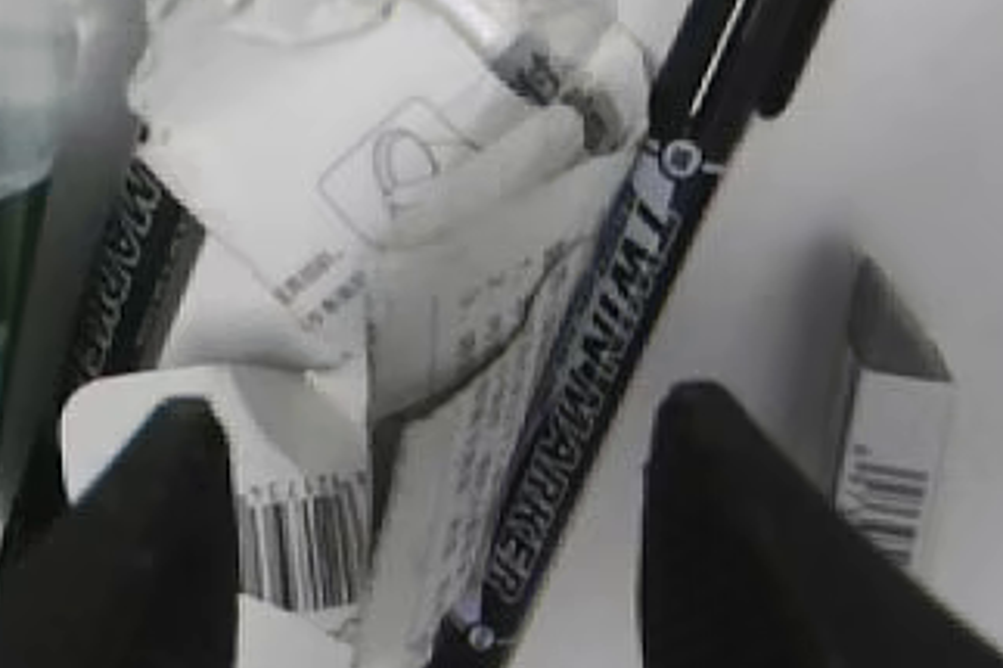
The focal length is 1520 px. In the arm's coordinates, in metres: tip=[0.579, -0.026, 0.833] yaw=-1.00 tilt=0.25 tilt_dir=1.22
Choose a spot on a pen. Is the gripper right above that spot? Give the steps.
Pen: at (687, 181)
Spot straight below the gripper: (472, 398)
Error right in the image ≈ 0.020 m
Error up in the image ≈ 0.017 m
Image right, in the arm's axes = (cos(yaw), sin(yaw)) = (cos(-1.00), sin(-1.00)) = (0.540, -0.841)
Image up, in the arm's axes = (-sin(yaw), cos(yaw)) = (0.841, 0.540)
Move = error right × image right + error up × image up = 0.020 × (0.540, -0.841) + 0.017 × (0.841, 0.540) = (0.025, -0.008) m
Target = tip + move = (0.579, -0.026) + (0.025, -0.008) = (0.604, -0.034) m
Distance to move = √(0.025² + (-0.008)²) = 0.026 m
Lined up (within 0.02 m)? 0.026 ≥ 0.02, so no
